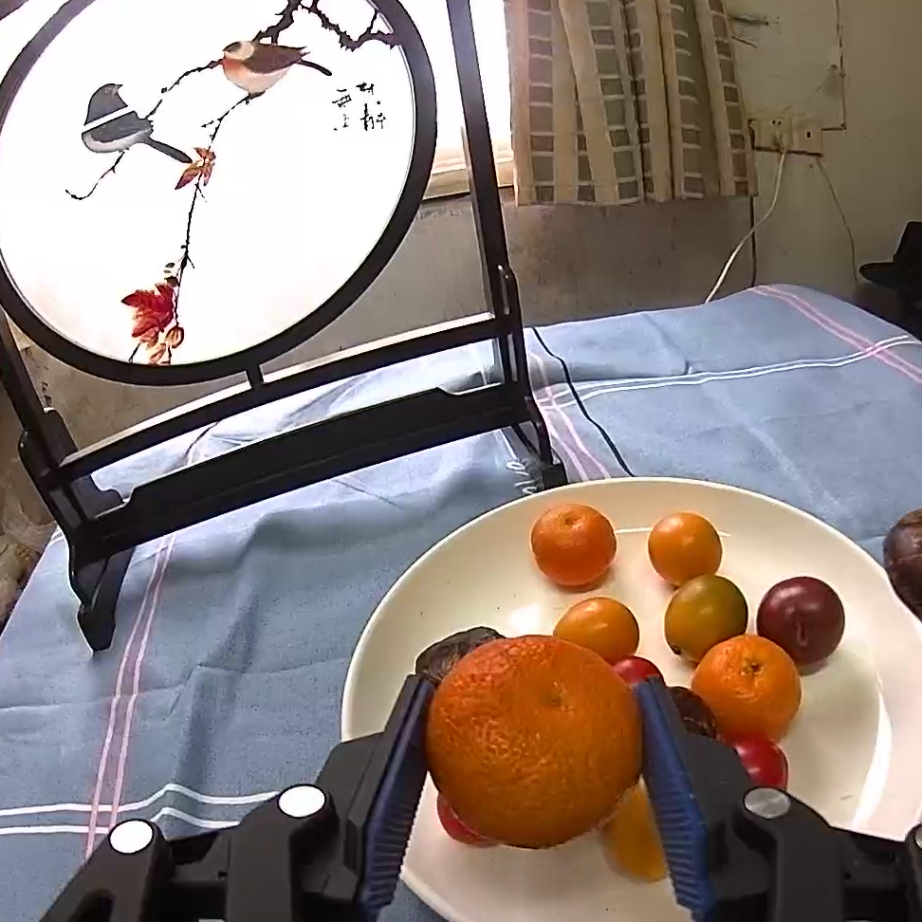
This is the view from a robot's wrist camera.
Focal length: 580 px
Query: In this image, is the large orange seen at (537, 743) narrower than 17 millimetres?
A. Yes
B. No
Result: B
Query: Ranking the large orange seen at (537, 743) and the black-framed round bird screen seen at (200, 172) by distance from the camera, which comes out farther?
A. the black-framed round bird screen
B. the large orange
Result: A
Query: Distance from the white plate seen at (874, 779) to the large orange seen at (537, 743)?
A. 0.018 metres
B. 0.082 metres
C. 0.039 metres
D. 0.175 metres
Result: D
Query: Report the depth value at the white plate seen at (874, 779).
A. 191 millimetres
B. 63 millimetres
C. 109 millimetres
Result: A
